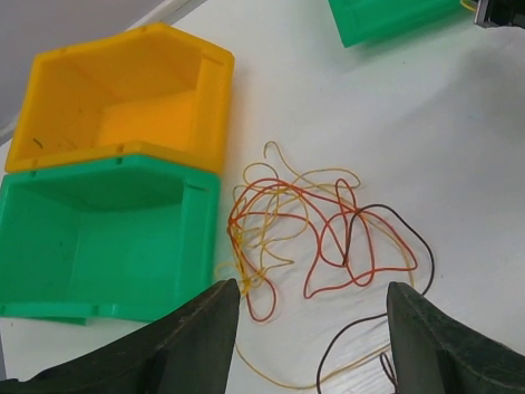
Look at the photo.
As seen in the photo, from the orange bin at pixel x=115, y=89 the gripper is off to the right.
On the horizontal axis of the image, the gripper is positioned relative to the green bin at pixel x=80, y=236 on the right.
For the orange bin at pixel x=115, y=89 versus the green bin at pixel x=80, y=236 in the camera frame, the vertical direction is up.
